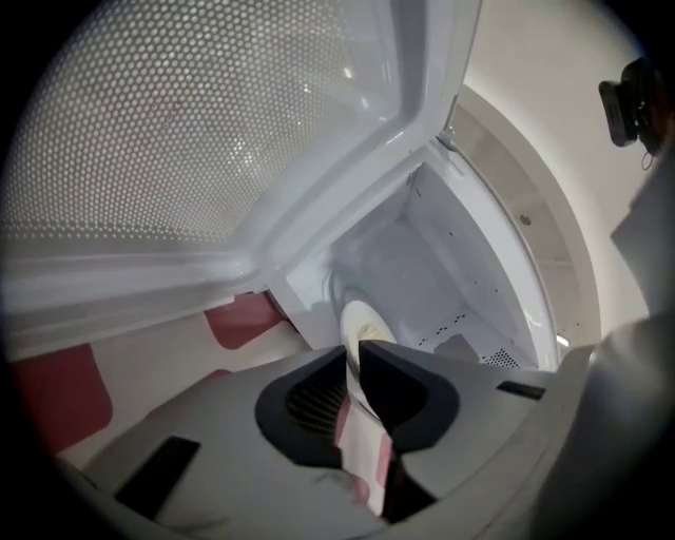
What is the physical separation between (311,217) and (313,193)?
0.071 ft

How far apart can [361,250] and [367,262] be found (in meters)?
0.033

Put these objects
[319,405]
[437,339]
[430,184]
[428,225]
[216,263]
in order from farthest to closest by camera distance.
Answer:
1. [437,339]
2. [428,225]
3. [430,184]
4. [216,263]
5. [319,405]

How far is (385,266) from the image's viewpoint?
0.376 m

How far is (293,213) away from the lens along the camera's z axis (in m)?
0.105

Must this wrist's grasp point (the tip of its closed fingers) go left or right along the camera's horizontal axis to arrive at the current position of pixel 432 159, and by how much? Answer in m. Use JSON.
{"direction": "right", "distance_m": 0.071}

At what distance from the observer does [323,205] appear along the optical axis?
11.2cm

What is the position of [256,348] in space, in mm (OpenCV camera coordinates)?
(-79, 74, 125)

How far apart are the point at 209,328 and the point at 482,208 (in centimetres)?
25.1

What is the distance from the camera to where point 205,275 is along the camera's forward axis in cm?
8.6

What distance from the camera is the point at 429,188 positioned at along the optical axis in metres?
0.145

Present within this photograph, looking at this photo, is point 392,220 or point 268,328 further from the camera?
point 392,220

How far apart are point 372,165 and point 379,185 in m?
0.030

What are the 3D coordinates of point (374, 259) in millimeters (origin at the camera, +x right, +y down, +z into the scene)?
(76, -19, 380)

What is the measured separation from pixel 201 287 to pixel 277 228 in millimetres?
68

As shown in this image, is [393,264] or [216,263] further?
[393,264]

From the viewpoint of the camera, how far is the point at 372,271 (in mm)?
385

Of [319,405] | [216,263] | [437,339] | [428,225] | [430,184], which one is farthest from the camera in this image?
[437,339]

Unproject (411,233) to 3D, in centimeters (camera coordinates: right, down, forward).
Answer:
(15.7, -7.9, 34.5)

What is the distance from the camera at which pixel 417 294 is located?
1.196 ft

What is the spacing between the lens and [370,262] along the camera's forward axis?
1.259 feet

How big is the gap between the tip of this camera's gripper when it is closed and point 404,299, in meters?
0.301

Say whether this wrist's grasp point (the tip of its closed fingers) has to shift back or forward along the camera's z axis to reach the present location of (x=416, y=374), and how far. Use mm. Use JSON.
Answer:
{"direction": "back", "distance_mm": 50}

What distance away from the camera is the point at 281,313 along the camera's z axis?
0.565ft

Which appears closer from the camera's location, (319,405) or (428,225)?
(319,405)

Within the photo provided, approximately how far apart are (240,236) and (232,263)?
2.4cm

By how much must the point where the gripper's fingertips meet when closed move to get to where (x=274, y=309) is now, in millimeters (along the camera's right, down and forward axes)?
(-86, -6, 59)
